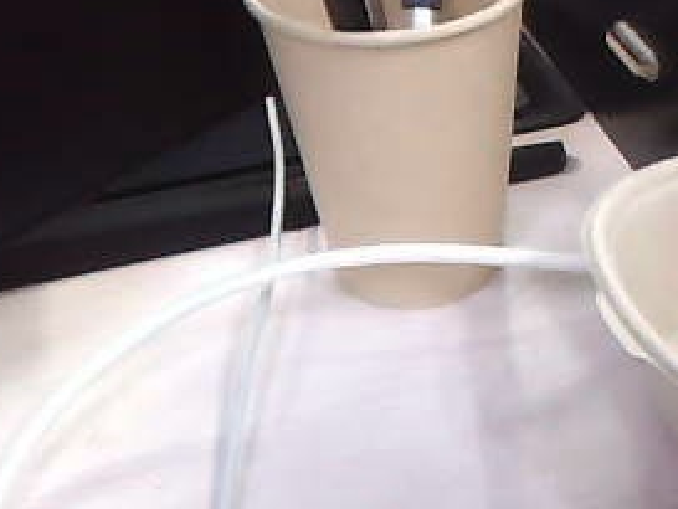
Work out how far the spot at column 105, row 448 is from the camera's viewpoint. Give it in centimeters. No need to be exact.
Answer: Around 30 cm.
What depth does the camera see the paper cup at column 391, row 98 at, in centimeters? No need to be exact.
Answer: Around 28 cm.
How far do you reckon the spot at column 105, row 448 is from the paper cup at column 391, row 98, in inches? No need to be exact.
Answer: Around 4 in.
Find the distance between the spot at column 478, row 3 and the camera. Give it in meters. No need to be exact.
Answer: Around 0.32 m.
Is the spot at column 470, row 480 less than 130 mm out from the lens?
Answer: No.
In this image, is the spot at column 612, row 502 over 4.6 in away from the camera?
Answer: Yes.
